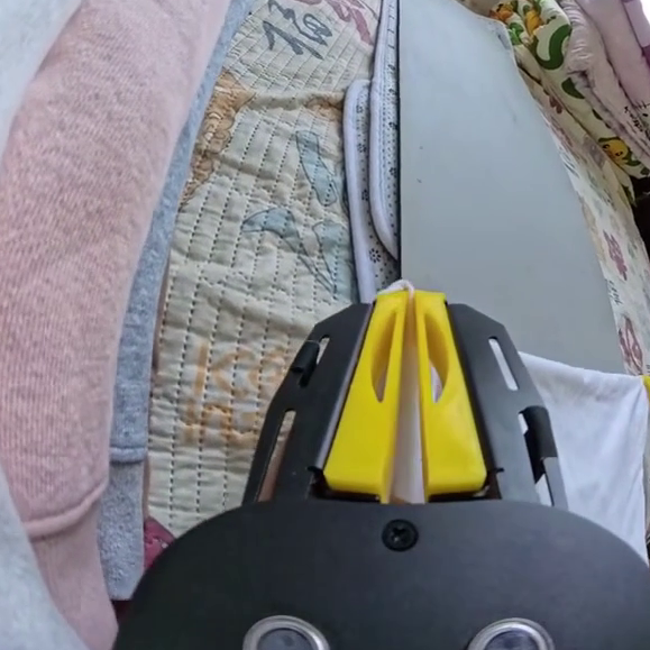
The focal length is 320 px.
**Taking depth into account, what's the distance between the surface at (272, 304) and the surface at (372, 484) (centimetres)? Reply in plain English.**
The estimated distance from the surface at (372, 484) to the surface at (272, 304) is 15 centimetres.

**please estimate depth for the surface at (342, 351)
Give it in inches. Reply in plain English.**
In camera coordinates, the surface at (342, 351) has a depth of 4 inches.

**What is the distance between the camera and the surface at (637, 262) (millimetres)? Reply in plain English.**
Measured from the camera, the surface at (637, 262) is 665 millimetres away.

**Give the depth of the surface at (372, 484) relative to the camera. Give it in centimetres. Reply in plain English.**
The depth of the surface at (372, 484) is 6 centimetres.

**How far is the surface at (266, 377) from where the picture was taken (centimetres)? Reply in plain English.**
The range from the camera to the surface at (266, 377) is 19 centimetres.

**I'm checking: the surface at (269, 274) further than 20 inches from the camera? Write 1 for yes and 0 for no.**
0

